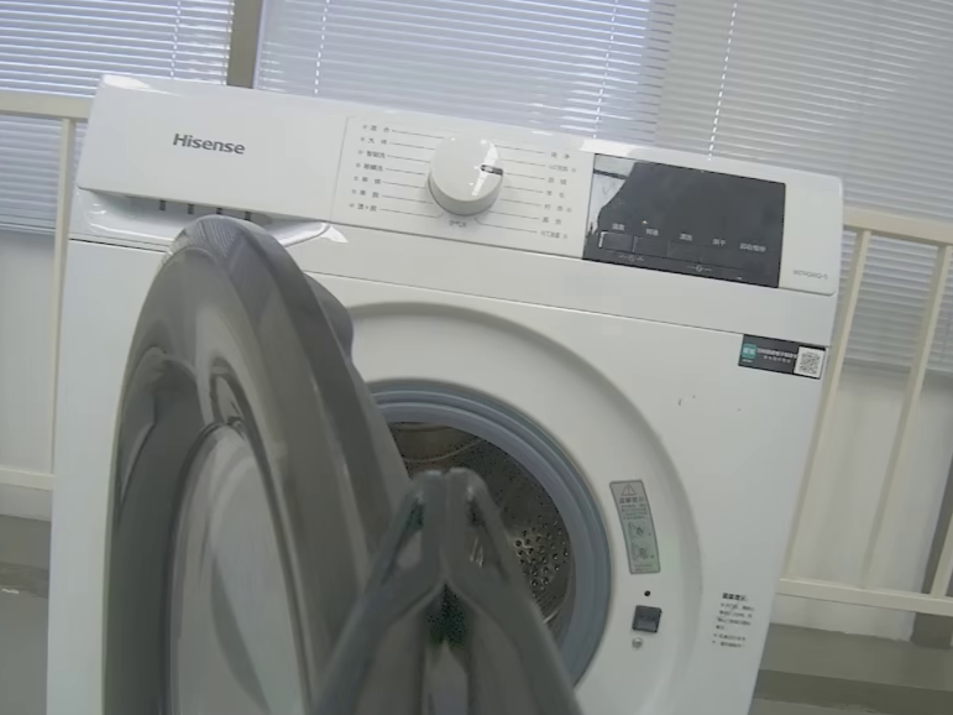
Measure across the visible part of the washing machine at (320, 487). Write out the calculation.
Physical span ≈ 58.2 cm
Edge pixels: (56, 459), (786, 537)
Span in the image = √((786 − 56)² + (537 − 459)²) = 734 px
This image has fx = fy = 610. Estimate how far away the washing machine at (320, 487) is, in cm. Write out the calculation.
Depth = focal length × physical span ÷ span in the image = 610 × 58.2 ÷ 734 = 48.4 cm
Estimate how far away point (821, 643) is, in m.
1.28
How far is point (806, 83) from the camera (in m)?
1.05
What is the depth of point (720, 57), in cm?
104.8
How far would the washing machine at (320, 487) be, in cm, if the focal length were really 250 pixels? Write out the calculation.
Depth = focal length × physical span ÷ span in the image = 250 × 58.2 ÷ 734 = 19.8 cm
